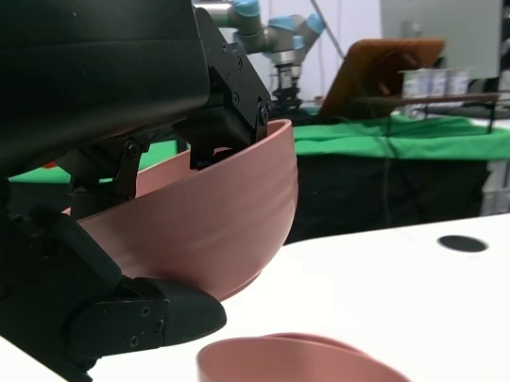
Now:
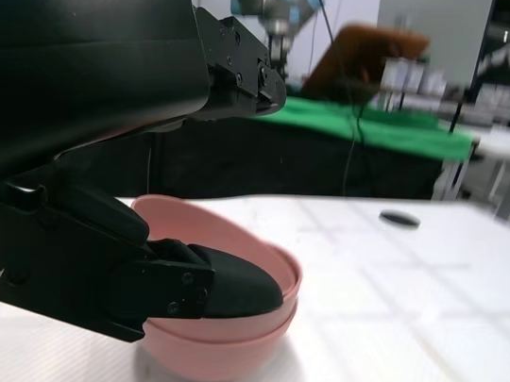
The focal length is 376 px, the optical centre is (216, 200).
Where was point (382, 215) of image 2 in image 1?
[442, 240]
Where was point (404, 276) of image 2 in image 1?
[492, 316]
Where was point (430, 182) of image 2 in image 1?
[478, 187]
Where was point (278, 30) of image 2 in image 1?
[284, 60]
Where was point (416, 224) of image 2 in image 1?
[484, 246]
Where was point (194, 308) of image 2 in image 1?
on the gripper
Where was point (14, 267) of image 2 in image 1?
on the gripper
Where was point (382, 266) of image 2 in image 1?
[460, 306]
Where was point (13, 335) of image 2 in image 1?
out of view
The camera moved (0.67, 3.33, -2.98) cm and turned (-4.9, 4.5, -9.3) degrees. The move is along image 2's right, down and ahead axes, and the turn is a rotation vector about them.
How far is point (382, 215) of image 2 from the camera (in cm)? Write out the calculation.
Same point in image 1: (442, 240)
Lens distortion: small
Corrected for the turn = (442, 240) rotated by (4.9, -4.5, 9.3) degrees = (396, 239)
Shift in y = 239 − 215 = 24 px
Pixels from centre = 239 − 200 = 39 px
Depth = (focal length × move down − pixels from centre × move ahead) ÷ shift = (376 × 3.33 − 39 × (-2.98)) ÷ 24 = (1252.08 − (-116.22)) ÷ 24 = 1368.3 ÷ 24 = 57.0 cm
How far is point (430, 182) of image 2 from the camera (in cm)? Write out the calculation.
Same point in image 1: (478, 187)
Lens distortion: small
Corrected for the turn = (478, 187) rotated by (4.9, -4.5, 9.3) degrees = (438, 195)
Shift in y = 195 − 182 = 13 px
Pixels from centre = 195 − 200 = -5 px
Depth = (focal length × move down − pixels from centre × move ahead) ÷ shift = (376 × 3.33 − (-5) × (-2.98)) ÷ 13 = (1252.08 − 14.9) ÷ 13 = 1237.18 ÷ 13 = 95.2 cm
